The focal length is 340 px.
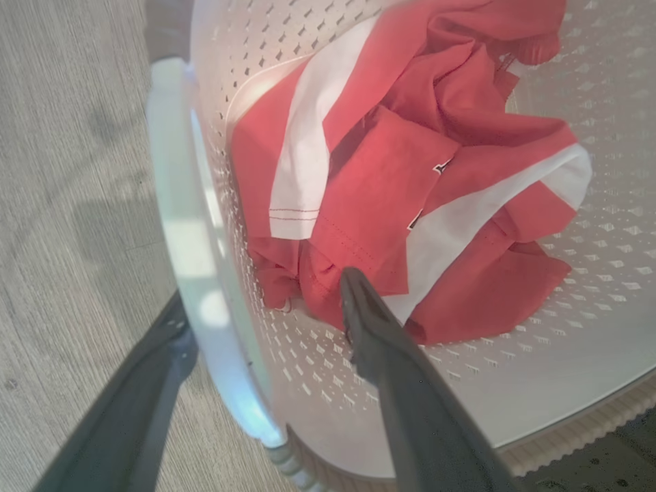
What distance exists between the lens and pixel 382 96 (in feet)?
0.621

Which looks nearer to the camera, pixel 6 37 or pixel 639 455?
pixel 6 37

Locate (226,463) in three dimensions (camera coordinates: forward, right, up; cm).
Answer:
(30.7, -9.5, -20.4)

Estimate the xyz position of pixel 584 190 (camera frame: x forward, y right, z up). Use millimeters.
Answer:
(198, 140, 31)

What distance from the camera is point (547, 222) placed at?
208mm

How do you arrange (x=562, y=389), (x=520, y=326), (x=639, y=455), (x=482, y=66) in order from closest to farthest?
(x=562, y=389) → (x=482, y=66) → (x=520, y=326) → (x=639, y=455)

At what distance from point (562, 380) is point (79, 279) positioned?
1.023 feet

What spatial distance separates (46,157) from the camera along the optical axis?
0.691 feet

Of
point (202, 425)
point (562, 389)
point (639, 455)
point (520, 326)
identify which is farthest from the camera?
point (639, 455)

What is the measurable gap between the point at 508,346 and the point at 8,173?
34.8cm

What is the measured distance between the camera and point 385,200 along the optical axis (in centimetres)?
19.3

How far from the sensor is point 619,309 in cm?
21.0

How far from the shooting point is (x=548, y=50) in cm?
22.8

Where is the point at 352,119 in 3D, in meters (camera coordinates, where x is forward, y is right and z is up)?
(0.188, 0.013, 0.070)

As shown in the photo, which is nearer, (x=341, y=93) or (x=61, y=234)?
(x=341, y=93)

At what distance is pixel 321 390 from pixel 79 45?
269 millimetres

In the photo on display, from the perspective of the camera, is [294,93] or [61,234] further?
[61,234]

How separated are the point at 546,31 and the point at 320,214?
0.183 meters

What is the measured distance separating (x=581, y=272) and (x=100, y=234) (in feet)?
1.108

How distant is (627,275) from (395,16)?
0.686ft

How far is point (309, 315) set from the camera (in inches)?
8.76

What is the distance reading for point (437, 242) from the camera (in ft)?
0.649

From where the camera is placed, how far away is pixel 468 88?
0.199 m
